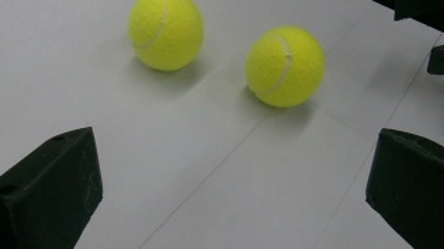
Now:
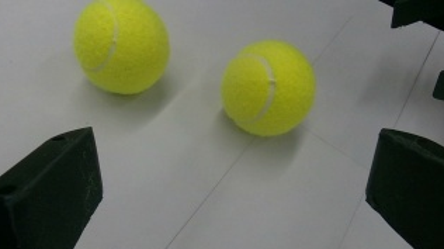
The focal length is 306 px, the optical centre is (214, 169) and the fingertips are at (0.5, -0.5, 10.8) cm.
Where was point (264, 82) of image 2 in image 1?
[281, 56]
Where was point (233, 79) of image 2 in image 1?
[256, 55]
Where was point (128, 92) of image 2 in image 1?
[168, 68]
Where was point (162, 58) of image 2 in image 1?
[198, 39]
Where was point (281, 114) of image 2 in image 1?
[295, 84]
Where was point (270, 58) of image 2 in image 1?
[287, 37]
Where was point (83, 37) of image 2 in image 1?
[138, 19]
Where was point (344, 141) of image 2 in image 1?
[350, 118]
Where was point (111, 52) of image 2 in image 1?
[159, 31]
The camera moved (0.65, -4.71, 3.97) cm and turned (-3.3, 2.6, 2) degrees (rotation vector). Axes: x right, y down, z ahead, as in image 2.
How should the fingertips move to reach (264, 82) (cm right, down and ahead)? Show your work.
Match in image 1: (281, 56)
Lens distortion: small
Corrected for the turn = (281, 56) rotated by (3.3, -2.6, -2) degrees = (264, 35)
Disparity in y = 35 − 82 = -47 px
Pixels from centre = 35 − 169 = -134 px
Depth = (focal length × move down − pixels from centre × move ahead) / disparity = (306 × (-4.71) − (-134) × 3.97) / (-47) = (-1441.26 − (-531.98)) / (-47) = -909.28 / (-47) = 19.3 cm
Right of the camera = (x − centre x) × depth / focal length = (264 − 214) × 19.3 / 306 = 3.2 cm
Down from the camera = (y − centre y) × depth / focal length = (82 − 169) × 19.3 / 306 = -5.5 cm
Offset = (right, down, depth) − fingertips = (3.2, -5.5, 19.3) − (0.5, -0.5, 10.8) = (2.7, -5.0, 8.5) cm
Between the fingers? no
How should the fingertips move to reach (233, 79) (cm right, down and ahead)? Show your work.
Match in image 1: (256, 55)
Lens distortion: small
Corrected for the turn = (256, 55) rotated by (3.3, -2.6, -2) degrees = (238, 34)
Disparity in y = 34 − 79 = -45 px
Pixels from centre = 34 − 169 = -135 px
Depth = (focal length × move down − pixels from centre × move ahead) / disparity = (306 × (-4.71) − (-135) × 3.97) / (-45) = (-1441.26 − (-535.95)) / (-45) = -905.31 / (-45) = 20.1 cm
Right of the camera = (x − centre x) × depth / focal length = (233 − 214) × 20.1 / 306 = 1.2 cm
Down from the camera = (y − centre y) × depth / focal length = (79 − 169) × 20.1 / 306 = -5.9 cm
Offset = (right, down, depth) − fingertips = (1.2, -5.9, 20.1) − (0.5, -0.5, 10.8) = (0.7, -5.4, 9.3) cm
Between the fingers? no
